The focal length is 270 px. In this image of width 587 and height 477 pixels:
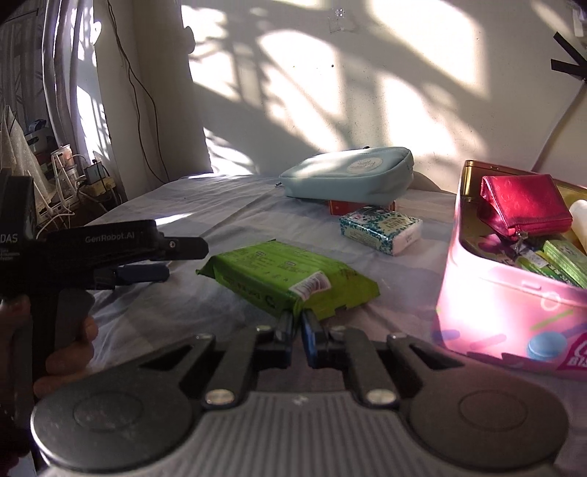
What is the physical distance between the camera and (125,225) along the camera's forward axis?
142 millimetres

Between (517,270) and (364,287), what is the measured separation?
0.10m

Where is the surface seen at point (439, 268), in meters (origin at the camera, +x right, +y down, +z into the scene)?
(0.130, 0.013, 0.232)

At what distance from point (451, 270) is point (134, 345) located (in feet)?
0.80

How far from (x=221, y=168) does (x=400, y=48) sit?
0.50 meters

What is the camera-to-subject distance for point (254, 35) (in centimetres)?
41.4

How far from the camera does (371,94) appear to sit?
391mm

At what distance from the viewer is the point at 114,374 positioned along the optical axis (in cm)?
5.6

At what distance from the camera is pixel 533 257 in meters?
0.18

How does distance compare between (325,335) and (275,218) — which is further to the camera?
(275,218)

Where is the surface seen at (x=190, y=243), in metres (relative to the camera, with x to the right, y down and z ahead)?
(-0.086, -0.008, 0.202)

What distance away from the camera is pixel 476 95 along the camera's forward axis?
11.88 inches

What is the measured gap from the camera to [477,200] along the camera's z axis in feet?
1.14

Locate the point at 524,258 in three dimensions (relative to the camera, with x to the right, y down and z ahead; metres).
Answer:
(0.193, 0.004, 0.177)

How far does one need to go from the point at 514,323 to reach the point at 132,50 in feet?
3.29

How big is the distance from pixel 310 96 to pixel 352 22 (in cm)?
16.4

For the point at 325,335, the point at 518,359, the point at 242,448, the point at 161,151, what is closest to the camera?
the point at 242,448

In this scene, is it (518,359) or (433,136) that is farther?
(433,136)

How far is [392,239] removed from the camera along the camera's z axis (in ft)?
0.81

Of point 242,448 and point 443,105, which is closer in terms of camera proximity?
point 242,448

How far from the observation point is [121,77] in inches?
21.67

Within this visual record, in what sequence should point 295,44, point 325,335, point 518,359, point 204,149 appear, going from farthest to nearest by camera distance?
point 204,149
point 295,44
point 518,359
point 325,335
